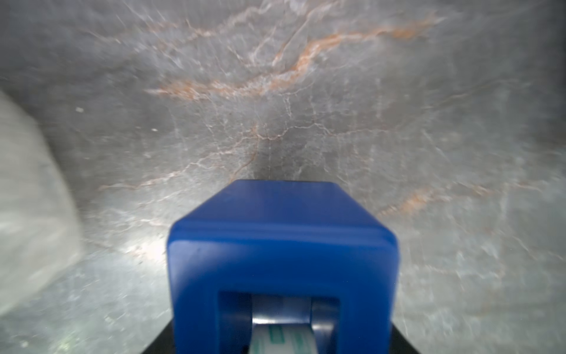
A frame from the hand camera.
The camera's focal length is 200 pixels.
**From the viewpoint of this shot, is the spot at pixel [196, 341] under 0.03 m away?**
Nope.

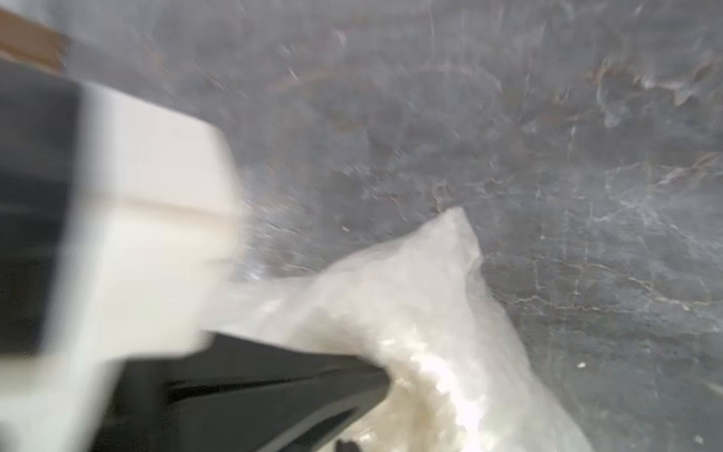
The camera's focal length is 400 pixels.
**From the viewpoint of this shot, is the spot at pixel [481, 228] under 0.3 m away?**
Yep.

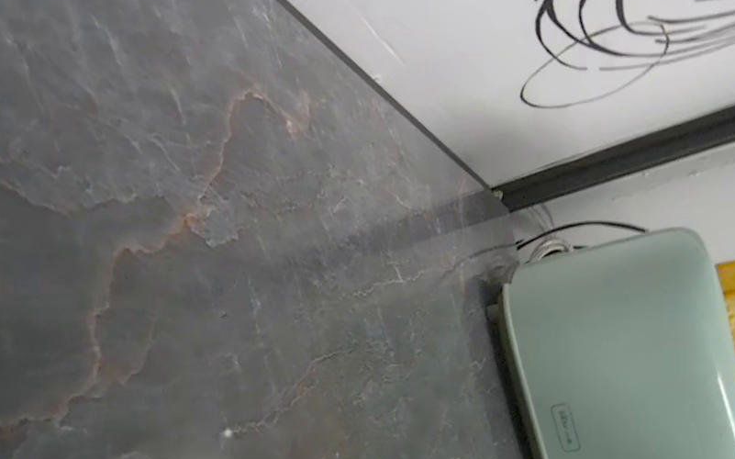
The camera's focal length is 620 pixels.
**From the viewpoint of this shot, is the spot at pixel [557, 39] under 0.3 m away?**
Nope.

